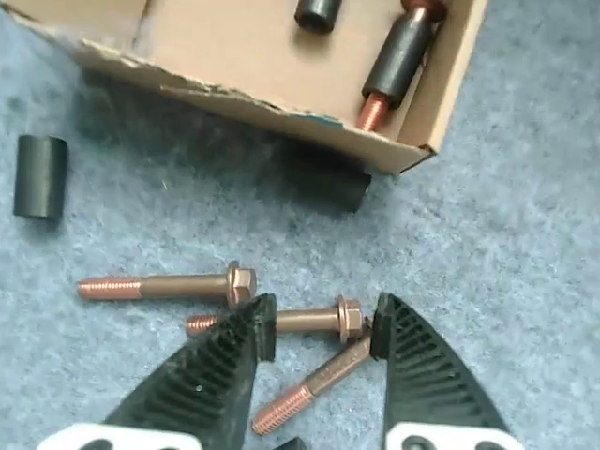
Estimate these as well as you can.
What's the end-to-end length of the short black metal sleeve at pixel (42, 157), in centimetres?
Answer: Approximately 3.3 cm.
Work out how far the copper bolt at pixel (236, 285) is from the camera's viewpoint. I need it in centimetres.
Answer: Roughly 17.2 cm from the viewpoint.
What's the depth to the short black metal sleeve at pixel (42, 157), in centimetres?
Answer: It's about 17.3 cm away.
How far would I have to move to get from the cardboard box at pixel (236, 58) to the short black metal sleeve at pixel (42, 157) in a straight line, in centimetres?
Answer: About 9.1 cm.
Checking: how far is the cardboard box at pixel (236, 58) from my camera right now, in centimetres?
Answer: The camera is 18.8 cm from the cardboard box at pixel (236, 58).
